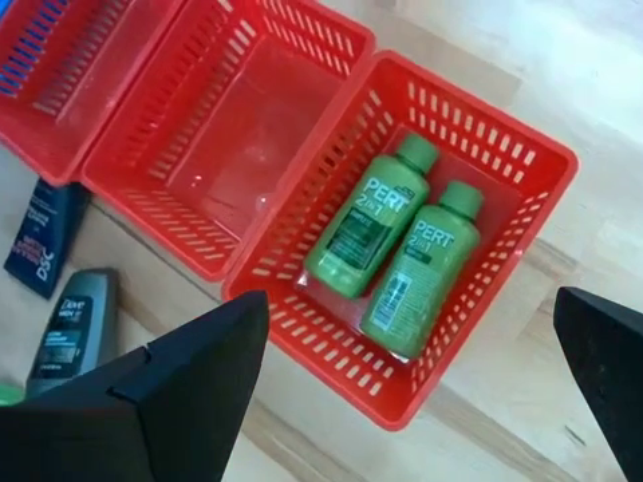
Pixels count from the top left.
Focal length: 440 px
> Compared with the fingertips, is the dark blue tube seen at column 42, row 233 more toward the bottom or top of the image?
Top
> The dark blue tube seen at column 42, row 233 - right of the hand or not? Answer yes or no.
No
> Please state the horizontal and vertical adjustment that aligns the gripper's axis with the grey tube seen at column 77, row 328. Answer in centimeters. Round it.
Left by 20 centimeters; down by 9 centimeters
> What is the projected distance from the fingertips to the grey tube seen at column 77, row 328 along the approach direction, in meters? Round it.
0.13 meters
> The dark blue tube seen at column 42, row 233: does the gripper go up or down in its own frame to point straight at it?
Down
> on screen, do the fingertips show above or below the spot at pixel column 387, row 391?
Above
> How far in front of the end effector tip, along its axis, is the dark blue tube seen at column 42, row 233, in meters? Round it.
0.18 meters
